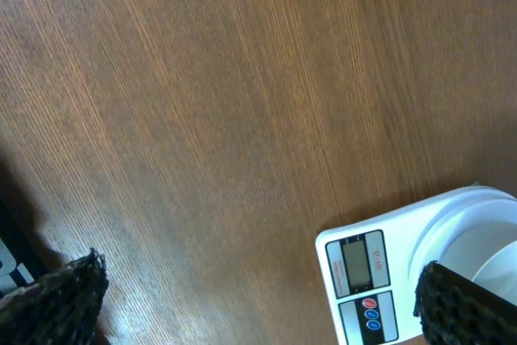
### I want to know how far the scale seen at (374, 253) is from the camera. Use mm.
317

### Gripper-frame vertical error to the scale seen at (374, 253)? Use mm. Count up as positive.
-147

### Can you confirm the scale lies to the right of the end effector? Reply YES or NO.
YES

